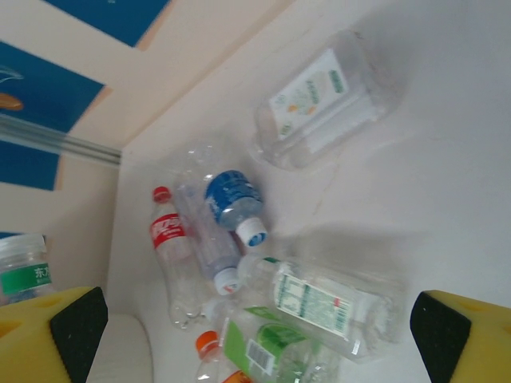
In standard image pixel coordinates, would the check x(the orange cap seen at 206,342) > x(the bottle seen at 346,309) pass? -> no
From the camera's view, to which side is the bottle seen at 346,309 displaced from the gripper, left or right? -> right
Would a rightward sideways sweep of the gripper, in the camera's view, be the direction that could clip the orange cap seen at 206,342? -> no
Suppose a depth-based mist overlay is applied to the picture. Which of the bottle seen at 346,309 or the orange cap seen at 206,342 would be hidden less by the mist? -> the bottle
